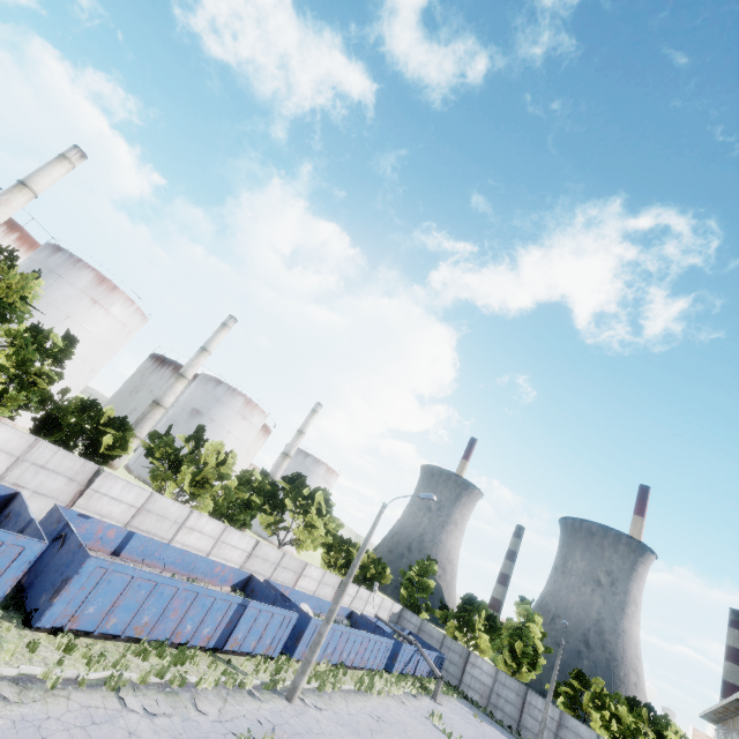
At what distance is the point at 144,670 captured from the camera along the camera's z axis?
1211cm

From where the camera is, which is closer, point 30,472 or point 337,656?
point 30,472

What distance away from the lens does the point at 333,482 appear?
251 feet

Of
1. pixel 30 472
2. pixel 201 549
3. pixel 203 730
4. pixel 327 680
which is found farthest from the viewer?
pixel 201 549

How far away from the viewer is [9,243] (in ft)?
206

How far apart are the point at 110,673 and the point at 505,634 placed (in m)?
40.6

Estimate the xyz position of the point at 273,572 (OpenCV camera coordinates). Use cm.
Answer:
(-702, 1475, 2689)

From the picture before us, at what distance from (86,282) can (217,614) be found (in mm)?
39986

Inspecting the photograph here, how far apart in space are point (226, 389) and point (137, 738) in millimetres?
50452

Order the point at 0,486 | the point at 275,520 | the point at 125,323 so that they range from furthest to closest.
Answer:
the point at 125,323, the point at 275,520, the point at 0,486

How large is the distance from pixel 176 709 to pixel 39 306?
42.2 metres

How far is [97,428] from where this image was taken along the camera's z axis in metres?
20.8

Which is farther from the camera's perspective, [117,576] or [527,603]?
[527,603]

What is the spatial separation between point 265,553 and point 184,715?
15220mm

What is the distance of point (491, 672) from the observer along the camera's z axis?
36.9 m

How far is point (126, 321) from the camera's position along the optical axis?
44250mm

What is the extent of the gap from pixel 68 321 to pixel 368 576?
42900 millimetres

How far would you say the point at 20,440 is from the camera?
15219mm

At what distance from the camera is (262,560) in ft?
85.3

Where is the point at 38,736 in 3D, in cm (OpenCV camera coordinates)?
(-711, 788, 794)

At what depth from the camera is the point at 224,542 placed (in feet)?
77.1

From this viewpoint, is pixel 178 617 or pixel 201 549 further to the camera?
pixel 201 549

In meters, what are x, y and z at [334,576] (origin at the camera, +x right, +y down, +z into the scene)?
(-3.12, 18.37, 32.75)
